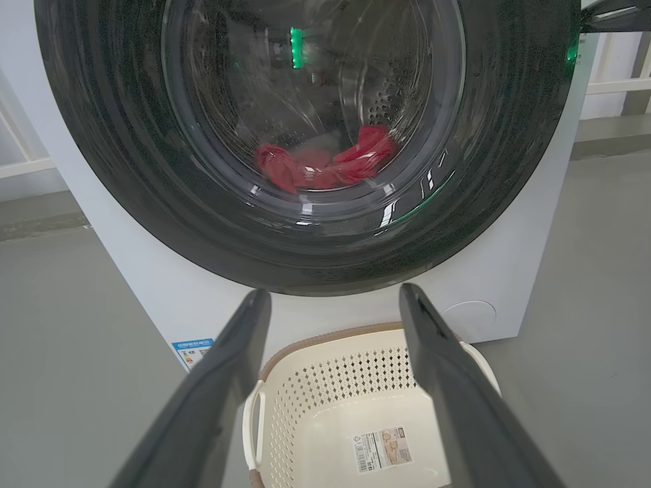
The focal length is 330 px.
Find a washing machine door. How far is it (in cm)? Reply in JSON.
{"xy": [135, 204], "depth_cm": 31.0}
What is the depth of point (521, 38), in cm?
27.4
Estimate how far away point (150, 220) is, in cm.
32.4
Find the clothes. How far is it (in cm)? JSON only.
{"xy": [325, 166], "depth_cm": 43.6}
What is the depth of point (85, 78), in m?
0.252
